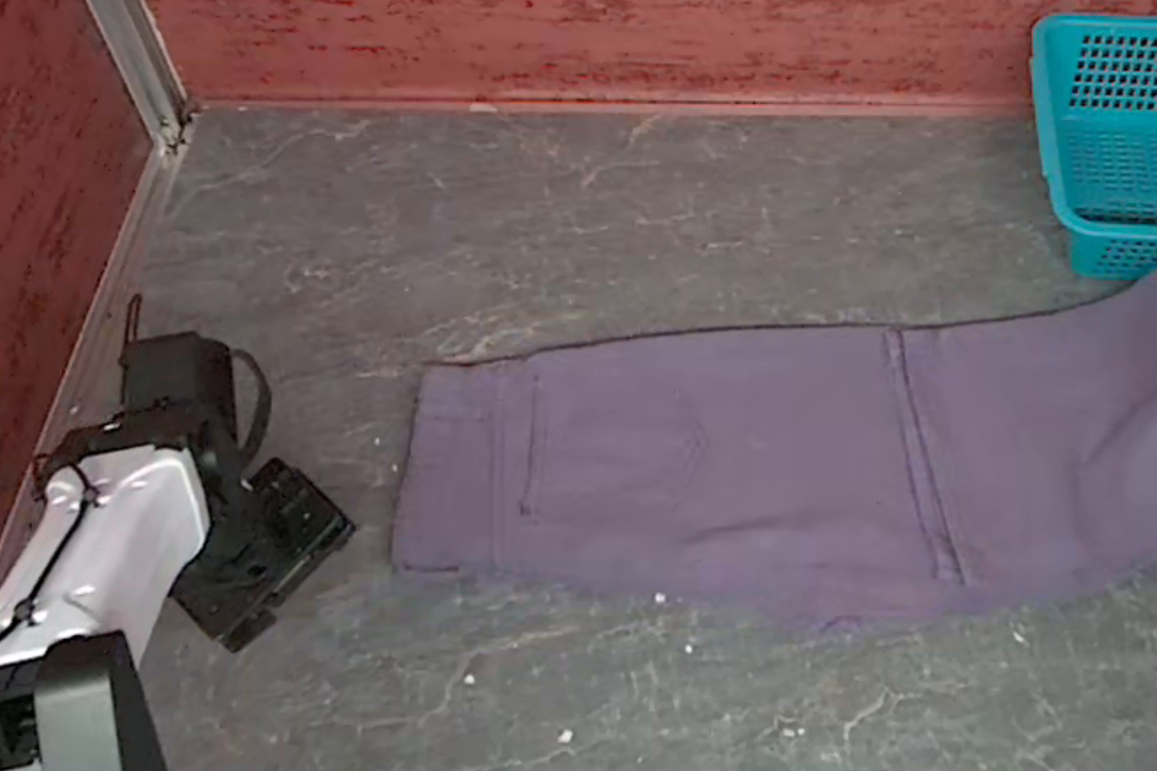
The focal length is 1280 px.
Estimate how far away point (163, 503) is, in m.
0.599
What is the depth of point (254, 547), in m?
0.759
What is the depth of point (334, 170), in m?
1.198
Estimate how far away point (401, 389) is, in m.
1.032
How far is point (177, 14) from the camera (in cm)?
118.6
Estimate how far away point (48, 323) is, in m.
1.067
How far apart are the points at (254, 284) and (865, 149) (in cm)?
56.5
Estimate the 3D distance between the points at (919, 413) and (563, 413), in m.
0.282
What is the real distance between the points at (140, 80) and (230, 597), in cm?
61.5
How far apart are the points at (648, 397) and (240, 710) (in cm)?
36.3
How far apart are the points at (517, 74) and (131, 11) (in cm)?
35.1
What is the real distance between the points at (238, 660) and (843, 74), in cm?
73.7
